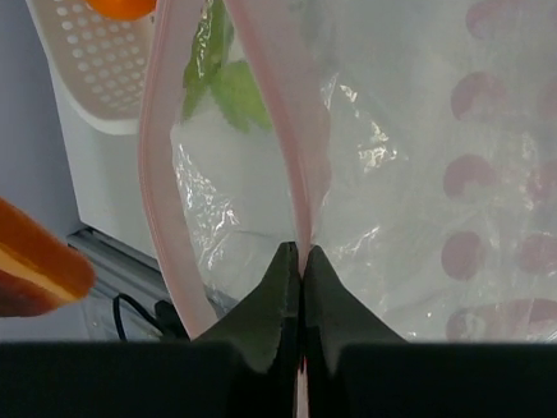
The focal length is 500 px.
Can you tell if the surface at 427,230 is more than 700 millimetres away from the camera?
no

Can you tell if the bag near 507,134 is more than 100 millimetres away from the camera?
yes

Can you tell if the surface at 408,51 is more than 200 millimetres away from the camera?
yes

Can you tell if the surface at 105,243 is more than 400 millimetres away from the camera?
yes

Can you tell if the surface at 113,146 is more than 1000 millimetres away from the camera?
no

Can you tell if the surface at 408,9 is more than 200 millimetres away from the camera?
yes

